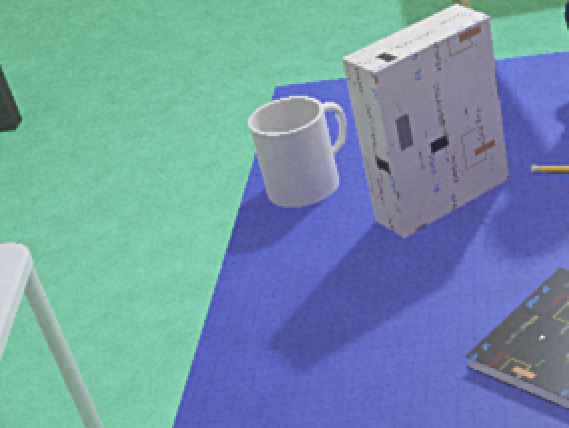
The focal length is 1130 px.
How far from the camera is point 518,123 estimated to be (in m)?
1.41

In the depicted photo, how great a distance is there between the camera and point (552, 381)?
98.1 centimetres

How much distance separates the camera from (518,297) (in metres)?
1.12

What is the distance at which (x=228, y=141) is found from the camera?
115.04 inches

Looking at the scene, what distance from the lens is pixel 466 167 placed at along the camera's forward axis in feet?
4.13

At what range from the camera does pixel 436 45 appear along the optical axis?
117.3cm

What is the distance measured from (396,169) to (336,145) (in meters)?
0.20

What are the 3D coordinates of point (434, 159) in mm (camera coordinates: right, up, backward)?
(163, 60, -1228)

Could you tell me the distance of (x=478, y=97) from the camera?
1231 millimetres

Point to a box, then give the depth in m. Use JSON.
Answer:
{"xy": [428, 119], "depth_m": 1.203}

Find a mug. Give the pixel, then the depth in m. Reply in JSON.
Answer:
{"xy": [298, 153], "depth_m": 1.313}

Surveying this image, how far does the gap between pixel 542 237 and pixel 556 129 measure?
0.23 meters

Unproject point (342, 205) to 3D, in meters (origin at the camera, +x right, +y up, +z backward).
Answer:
(0.069, 0.011, -1.334)

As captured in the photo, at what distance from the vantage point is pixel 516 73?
1.52 m
